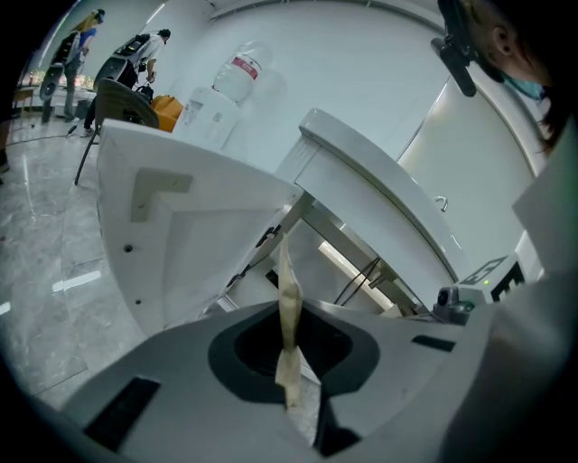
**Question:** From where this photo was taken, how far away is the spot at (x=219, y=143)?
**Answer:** 0.811 meters

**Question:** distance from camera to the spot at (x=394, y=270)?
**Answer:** 0.239 meters

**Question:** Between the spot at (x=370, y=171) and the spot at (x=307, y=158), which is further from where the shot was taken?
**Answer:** The spot at (x=307, y=158)

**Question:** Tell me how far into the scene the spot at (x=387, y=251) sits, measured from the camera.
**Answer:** 0.236 meters

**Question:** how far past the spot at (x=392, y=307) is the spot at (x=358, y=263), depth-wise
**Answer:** 0.197 meters

